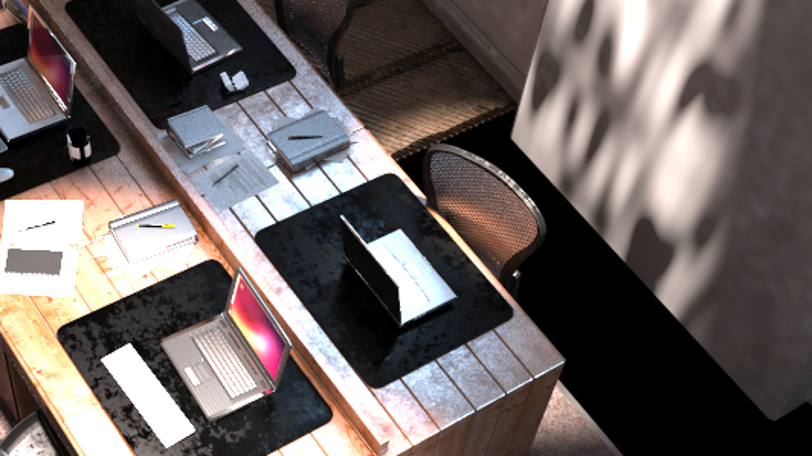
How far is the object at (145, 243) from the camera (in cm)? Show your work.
Edges: (108, 257), (194, 228)
Physical size ≈ 35.0 cm
Apparent size = √((194 − 108)² + (257 − 228)²) = 91 px
Focal length ≈ 1350 px
Distance from the camera = focal length × physical size ÷ apparent size = 1350 × 35.0 ÷ 91 = 519.2 cm
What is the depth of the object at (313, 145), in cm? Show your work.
Edges: (276, 157), (342, 126)
Physical size ≈ 30.1 cm
Apparent size = √((342 − 276)² + (157 − 126)²) = 73 px
Distance from the camera = focal length × physical size ÷ apparent size = 1350 × 30.1 ÷ 73 = 556.6 cm
